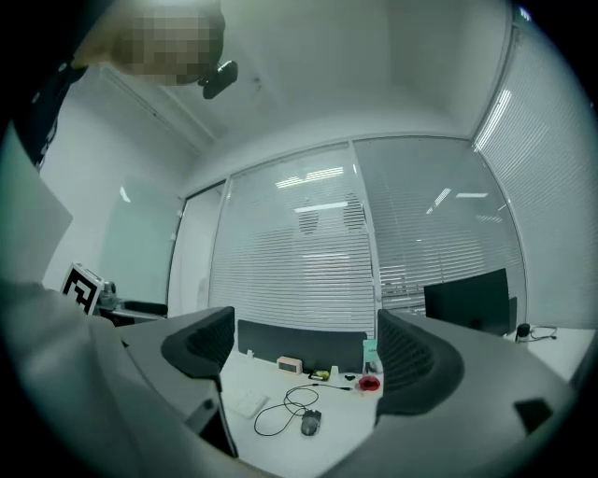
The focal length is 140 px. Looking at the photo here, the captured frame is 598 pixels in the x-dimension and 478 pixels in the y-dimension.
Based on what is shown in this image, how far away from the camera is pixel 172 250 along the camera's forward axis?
1643 mm

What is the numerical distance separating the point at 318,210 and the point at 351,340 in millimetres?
852

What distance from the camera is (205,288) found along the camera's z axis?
44.77 inches

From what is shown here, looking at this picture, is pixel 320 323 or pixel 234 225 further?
pixel 234 225

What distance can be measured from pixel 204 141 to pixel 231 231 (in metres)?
2.295

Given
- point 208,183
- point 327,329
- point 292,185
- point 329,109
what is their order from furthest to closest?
point 208,183 > point 329,109 > point 292,185 > point 327,329

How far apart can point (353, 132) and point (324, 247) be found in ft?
3.770

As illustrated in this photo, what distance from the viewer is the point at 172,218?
169.2cm

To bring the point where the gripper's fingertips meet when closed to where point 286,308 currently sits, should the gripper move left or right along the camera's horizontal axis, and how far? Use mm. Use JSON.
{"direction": "left", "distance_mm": 84}

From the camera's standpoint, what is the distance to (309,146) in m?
1.209

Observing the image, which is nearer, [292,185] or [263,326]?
[263,326]

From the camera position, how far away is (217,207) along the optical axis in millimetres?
1558

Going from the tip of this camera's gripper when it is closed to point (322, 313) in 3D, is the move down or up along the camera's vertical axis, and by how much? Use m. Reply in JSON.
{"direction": "down", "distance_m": 0.392}

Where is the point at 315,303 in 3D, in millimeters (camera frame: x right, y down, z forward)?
(92, 397, 822)

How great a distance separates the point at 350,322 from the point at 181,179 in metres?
3.040

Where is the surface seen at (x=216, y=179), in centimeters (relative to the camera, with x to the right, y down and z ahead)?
(-109.5, -78.0, 160.5)

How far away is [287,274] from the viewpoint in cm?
94.1

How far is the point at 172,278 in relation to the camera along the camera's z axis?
1.528 m

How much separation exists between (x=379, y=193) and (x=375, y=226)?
0.825ft

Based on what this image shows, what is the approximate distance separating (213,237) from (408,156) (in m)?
1.904

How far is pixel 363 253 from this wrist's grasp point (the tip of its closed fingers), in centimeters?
81.4

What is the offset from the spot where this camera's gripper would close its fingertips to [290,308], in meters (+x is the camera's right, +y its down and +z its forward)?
(-0.059, 0.397, 0.757)

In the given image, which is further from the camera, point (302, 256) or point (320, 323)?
point (302, 256)

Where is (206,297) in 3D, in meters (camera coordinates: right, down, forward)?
(-0.868, 0.534, 1.108)

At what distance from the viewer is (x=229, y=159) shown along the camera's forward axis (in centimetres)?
166.0

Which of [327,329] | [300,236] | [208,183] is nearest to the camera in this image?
[327,329]

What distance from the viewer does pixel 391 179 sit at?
0.876 meters
